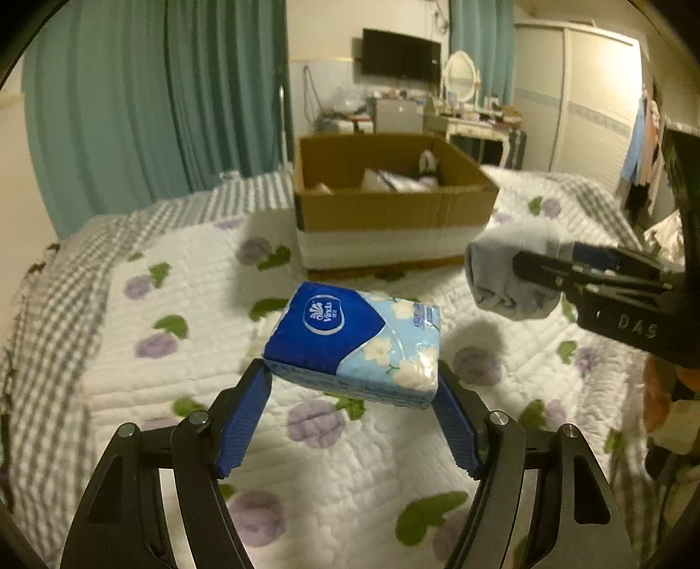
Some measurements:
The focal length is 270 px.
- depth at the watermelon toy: Watermelon toy not visible
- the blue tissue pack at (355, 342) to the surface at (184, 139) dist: 219.3 cm
